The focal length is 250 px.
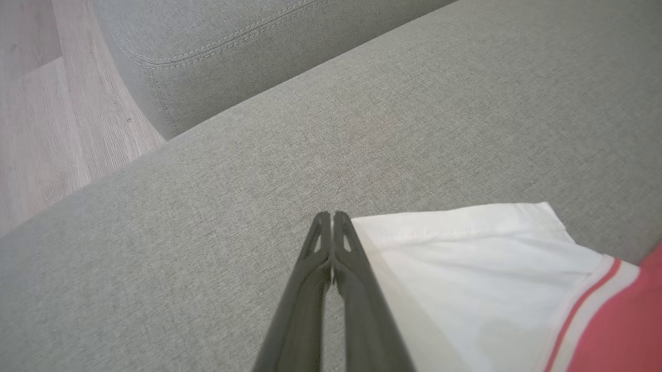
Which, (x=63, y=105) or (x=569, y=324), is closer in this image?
(x=569, y=324)

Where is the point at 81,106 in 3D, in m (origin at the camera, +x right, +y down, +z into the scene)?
(-0.659, -0.192, 0.645)

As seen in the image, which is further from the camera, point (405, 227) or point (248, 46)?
point (248, 46)

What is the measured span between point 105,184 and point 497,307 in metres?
0.276

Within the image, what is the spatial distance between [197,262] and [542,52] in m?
0.301

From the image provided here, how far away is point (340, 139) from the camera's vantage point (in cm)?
17.8

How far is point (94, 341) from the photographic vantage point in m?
0.143

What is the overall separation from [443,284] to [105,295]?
0.205m

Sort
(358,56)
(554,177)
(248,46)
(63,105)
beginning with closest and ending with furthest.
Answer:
(554,177)
(358,56)
(248,46)
(63,105)

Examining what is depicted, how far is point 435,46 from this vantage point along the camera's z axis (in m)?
0.209

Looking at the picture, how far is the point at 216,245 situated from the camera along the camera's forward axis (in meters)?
0.157

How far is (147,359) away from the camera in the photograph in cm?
13.8

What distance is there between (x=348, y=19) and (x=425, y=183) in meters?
0.237

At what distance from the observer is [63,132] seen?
0.626 metres

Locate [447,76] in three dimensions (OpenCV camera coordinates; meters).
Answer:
(0.092, -0.079, 0.193)

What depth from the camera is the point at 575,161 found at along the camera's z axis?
0.159m

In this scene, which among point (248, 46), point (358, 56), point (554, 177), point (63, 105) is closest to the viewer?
point (554, 177)

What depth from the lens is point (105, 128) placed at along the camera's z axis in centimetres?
61.9

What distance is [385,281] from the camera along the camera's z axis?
0.463 ft

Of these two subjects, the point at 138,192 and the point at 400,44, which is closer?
the point at 138,192

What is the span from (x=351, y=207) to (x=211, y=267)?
0.304 feet

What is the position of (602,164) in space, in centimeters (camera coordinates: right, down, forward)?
(18.1, -0.9, 15.7)

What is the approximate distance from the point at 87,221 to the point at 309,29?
0.276 meters
